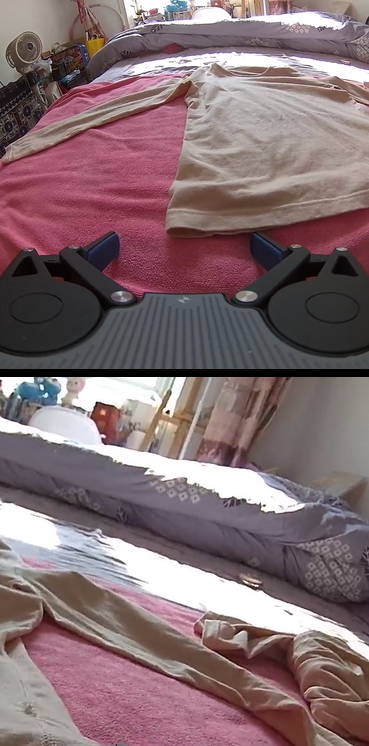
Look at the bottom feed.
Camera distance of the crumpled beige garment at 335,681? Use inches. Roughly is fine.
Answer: approximately 17 in
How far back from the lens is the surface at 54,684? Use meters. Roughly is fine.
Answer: approximately 0.28 m
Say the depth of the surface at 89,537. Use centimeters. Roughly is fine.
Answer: approximately 85 cm
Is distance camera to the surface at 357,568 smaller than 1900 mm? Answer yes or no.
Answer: yes
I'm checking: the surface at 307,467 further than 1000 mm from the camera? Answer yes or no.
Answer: yes
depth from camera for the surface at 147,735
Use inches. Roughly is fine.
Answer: approximately 11 in
